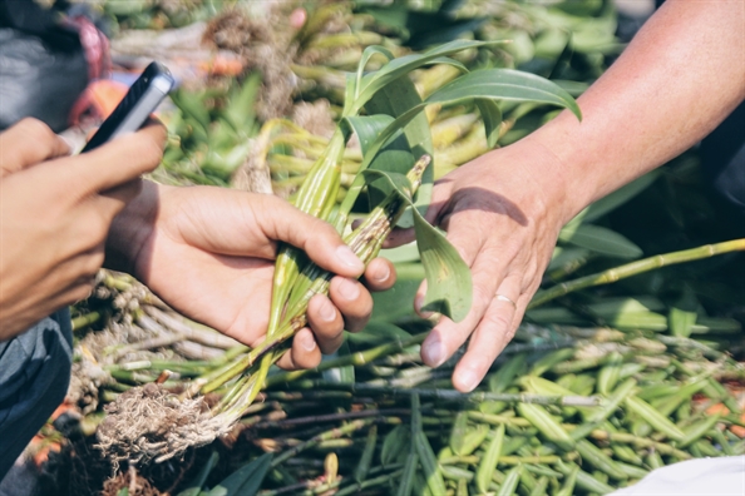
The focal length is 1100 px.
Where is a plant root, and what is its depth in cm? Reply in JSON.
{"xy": [156, 426], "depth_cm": 75.7}
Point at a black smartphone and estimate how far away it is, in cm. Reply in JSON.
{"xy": [134, 105], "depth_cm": 68.6}
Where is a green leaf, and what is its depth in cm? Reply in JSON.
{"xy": [480, 94], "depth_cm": 73.3}
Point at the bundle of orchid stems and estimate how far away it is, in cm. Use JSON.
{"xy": [320, 194], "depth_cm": 83.0}
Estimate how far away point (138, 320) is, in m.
0.98
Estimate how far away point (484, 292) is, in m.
0.78
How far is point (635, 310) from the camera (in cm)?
101.0
